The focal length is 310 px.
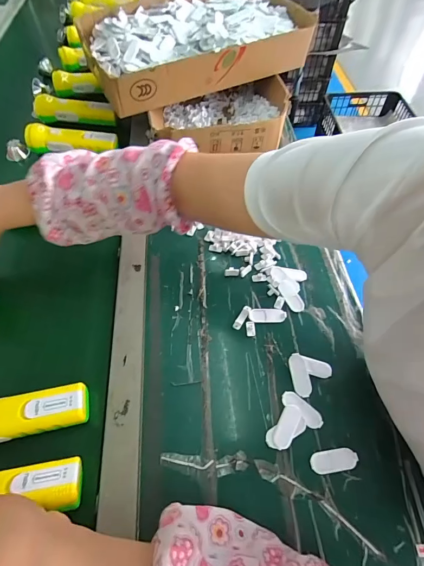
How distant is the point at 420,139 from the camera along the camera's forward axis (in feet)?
0.700

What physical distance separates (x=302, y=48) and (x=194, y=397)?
672mm

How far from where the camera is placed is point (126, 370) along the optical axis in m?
0.388

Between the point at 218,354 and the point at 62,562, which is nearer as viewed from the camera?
the point at 62,562

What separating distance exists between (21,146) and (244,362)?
605 mm

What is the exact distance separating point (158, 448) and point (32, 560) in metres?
0.139

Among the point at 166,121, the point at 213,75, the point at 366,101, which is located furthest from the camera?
the point at 366,101

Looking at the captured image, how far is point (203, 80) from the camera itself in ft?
1.908

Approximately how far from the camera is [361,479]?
1.076ft

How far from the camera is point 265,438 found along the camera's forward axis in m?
0.346

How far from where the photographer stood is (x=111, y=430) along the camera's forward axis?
13.76 inches

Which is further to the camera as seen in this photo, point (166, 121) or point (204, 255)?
point (166, 121)

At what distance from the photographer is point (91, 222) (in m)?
0.407

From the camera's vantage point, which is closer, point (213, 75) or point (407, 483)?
point (407, 483)

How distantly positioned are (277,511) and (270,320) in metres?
0.210

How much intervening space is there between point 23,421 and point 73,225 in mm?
233

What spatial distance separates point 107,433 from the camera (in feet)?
1.143

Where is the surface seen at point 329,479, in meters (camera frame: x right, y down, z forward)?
(0.122, 0.204, 0.326)

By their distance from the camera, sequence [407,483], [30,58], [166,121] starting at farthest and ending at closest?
1. [30,58]
2. [166,121]
3. [407,483]

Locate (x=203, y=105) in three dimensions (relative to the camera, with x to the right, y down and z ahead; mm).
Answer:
(-18, -386, 683)

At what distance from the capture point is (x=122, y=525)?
0.988 ft

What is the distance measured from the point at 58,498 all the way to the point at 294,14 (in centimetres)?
90.9

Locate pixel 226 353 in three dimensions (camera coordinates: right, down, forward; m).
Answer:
(0.019, 0.090, 0.401)
